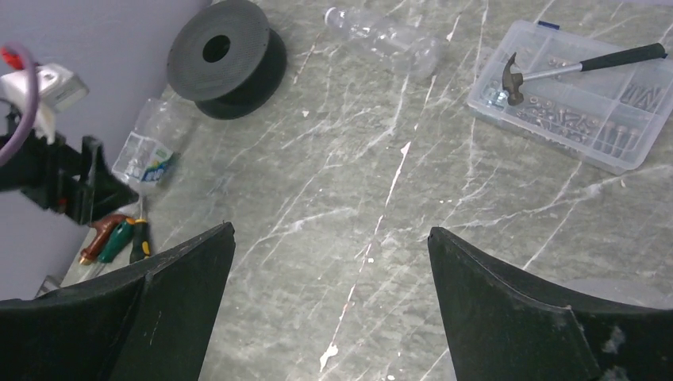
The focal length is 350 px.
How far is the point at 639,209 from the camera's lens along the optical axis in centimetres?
38.9

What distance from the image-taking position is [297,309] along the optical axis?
472 mm

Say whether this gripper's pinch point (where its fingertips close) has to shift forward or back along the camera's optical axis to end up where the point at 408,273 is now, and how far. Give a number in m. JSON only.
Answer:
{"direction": "forward", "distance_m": 0.294}

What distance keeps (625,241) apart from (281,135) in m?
0.479

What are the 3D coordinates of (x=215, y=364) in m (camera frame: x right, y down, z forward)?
(-0.180, 0.248, 0.483)

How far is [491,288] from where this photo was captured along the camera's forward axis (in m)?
0.084

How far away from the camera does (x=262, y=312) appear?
486 mm

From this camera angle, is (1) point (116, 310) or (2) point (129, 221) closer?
(1) point (116, 310)

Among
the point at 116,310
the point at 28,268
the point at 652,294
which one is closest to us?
the point at 116,310

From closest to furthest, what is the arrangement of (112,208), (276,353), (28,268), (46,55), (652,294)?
1. (652,294)
2. (112,208)
3. (276,353)
4. (46,55)
5. (28,268)

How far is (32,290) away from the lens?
0.609 metres

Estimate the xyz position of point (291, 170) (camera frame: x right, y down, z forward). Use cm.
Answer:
(-8.0, -2.9, 53.9)

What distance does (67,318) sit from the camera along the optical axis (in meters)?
0.061

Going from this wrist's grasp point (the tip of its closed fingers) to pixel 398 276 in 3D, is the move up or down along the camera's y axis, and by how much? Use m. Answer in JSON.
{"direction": "down", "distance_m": 0.095}

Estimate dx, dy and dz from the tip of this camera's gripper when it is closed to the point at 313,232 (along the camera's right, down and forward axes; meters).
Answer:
(-0.036, 0.045, 0.348)

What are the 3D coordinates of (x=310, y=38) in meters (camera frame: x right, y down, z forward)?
(-0.056, -0.265, 0.606)

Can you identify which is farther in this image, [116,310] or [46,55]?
[46,55]

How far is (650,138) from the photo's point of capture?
1.220ft

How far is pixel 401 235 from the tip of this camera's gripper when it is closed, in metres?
0.325

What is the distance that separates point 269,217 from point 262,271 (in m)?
0.081

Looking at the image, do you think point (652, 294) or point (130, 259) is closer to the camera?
point (652, 294)

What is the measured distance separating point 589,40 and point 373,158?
304mm

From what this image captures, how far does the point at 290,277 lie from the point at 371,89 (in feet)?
1.017

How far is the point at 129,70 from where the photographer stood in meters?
0.632

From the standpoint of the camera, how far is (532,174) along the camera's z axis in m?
0.434

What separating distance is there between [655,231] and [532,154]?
0.497 ft

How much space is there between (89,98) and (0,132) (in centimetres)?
26.8
